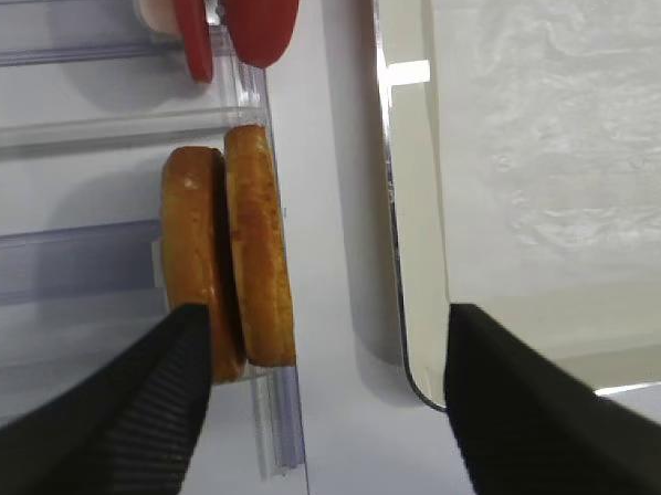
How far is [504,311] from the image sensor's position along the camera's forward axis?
0.996 feet

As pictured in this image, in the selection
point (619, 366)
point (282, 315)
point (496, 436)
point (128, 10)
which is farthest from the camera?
point (619, 366)

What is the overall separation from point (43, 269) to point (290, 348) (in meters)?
0.149

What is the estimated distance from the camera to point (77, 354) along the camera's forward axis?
0.924ft

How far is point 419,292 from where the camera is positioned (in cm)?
29.6

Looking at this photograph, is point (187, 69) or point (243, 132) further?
point (187, 69)

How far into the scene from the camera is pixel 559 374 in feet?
0.286

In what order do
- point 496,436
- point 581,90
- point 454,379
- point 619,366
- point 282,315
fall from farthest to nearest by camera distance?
point 619,366 > point 581,90 > point 282,315 > point 454,379 > point 496,436

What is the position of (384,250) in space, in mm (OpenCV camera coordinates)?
(29, 1, 293)

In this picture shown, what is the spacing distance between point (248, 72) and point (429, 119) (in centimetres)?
9.7

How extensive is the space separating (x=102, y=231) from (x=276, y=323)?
0.132 metres

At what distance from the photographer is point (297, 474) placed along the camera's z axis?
30.7cm

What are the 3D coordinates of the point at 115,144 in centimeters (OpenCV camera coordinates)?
(-10.7, -5.1, 26.7)

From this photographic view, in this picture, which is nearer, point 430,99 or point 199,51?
point 199,51

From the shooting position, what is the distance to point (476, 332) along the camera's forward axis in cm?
10.3

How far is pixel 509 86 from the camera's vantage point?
0.933ft

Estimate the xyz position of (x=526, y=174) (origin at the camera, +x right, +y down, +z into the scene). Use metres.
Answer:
(0.106, -0.040, 0.293)

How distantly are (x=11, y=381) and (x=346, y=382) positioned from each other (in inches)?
6.77

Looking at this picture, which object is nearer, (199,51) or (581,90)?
(199,51)

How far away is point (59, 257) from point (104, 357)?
0.183 feet

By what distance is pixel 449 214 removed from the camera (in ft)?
0.956

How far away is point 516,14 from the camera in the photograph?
0.914 feet

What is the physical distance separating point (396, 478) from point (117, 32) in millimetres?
279
